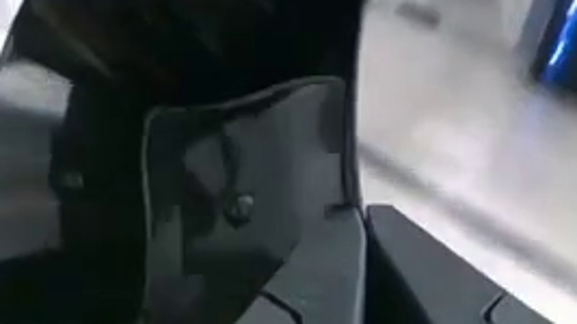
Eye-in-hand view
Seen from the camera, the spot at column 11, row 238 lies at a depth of 0.153 m.
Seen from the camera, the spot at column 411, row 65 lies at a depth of 2.840 m.
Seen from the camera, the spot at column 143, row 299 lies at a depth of 0.147 m.
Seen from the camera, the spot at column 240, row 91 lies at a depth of 0.145 m.
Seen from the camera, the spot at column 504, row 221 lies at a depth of 2.066 m.
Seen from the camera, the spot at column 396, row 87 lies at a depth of 2.677 m.
